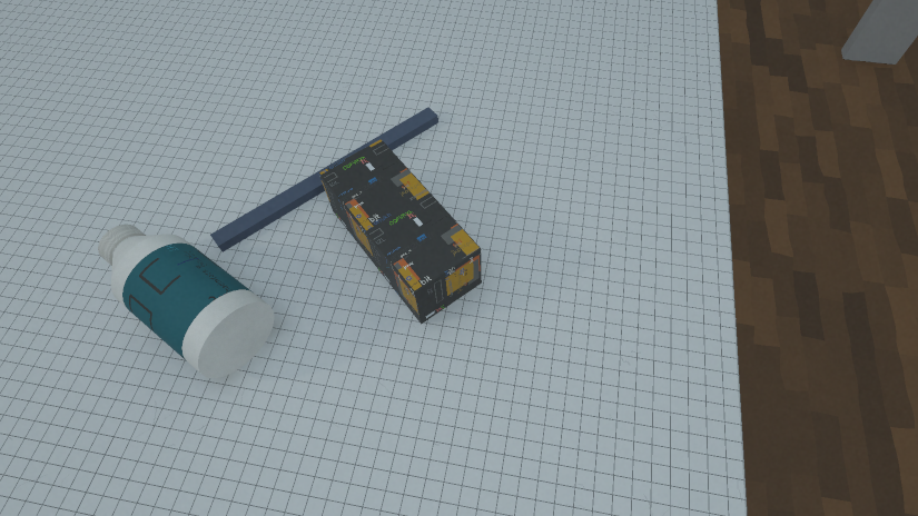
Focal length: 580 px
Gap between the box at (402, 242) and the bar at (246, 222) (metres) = 0.022 m
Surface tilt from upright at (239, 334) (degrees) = 0 degrees
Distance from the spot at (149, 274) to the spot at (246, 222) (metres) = 0.092 m
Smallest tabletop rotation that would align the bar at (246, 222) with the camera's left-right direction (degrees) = 39 degrees
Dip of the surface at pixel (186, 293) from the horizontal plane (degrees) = 0 degrees
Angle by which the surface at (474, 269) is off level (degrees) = 90 degrees
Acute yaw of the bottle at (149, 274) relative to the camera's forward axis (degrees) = 49 degrees
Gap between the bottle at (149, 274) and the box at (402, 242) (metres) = 0.077 m
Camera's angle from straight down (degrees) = 31 degrees
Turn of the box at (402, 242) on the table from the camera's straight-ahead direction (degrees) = 33 degrees
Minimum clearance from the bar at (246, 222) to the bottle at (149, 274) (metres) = 0.019 m
